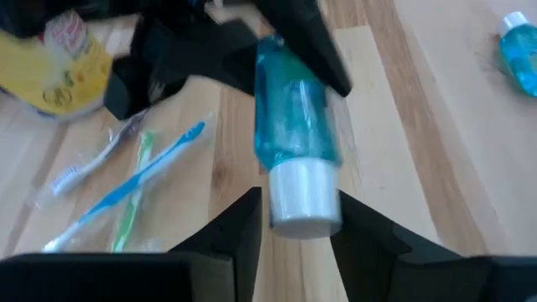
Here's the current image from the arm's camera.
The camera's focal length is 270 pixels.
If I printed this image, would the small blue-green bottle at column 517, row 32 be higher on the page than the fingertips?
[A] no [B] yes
[B]
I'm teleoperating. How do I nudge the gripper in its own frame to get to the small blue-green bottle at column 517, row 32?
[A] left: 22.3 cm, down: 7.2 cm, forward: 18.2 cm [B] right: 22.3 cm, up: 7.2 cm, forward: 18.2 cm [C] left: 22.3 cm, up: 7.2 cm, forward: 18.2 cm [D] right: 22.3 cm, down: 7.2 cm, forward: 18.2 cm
[B]
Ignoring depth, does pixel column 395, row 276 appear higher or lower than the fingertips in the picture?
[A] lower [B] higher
[A]
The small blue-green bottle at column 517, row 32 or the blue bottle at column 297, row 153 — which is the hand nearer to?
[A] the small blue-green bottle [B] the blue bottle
[B]
